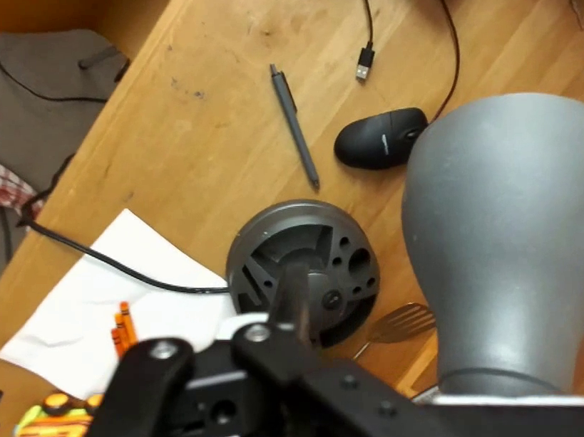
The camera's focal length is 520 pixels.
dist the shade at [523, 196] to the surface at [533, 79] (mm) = 432
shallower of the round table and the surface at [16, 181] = not visible
